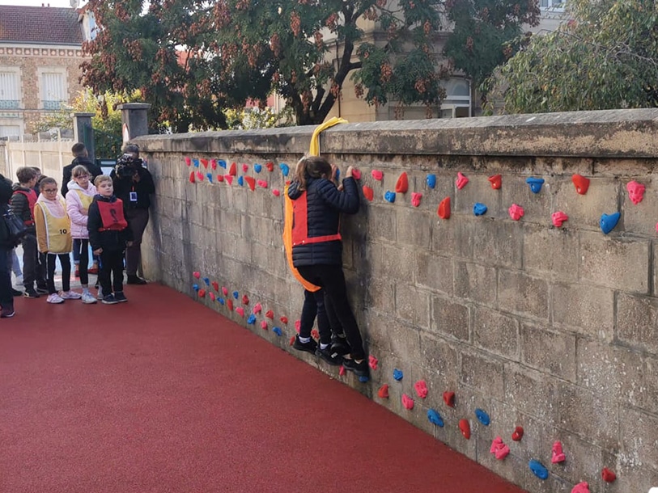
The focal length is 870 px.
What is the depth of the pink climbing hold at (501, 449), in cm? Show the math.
Edges: (492, 441), (506, 456)
Actual size ≈ 11.7 cm
Size in pixels = √((506 − 492)² + (456 − 441)²) = 21 px
Distance = focal length × actual size / size in pixels = 870 × 11.7 / 21 = 484.7 cm
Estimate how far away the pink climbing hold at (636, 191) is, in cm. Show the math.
Edges: (635, 180), (635, 204)
Actual size ≈ 10.4 cm
Size in pixels = 204 − 180 = 24 px
Distance = focal length × actual size / size in pixels = 870 × 10.4 / 24 = 377.0 cm
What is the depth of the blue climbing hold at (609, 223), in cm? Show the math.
Edges: (605, 213), (605, 234)
Actual size ≈ 9.7 cm
Size in pixels = 234 − 213 = 21 px
Distance = focal length × actual size / size in pixels = 870 × 9.7 / 21 = 401.9 cm
